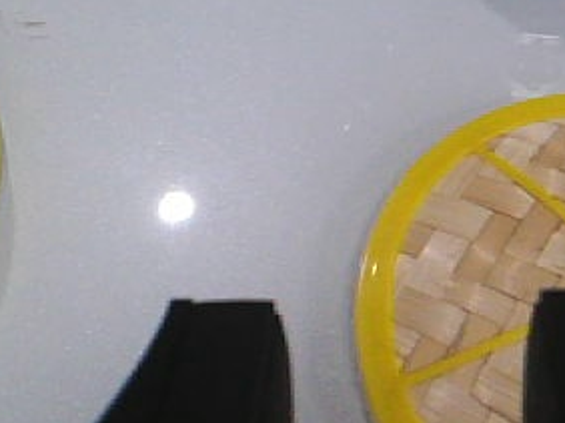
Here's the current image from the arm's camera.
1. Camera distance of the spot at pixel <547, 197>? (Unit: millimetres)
408
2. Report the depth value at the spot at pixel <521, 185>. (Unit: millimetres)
414
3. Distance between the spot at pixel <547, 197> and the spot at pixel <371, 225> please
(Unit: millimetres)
80
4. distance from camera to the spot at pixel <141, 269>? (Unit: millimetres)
434
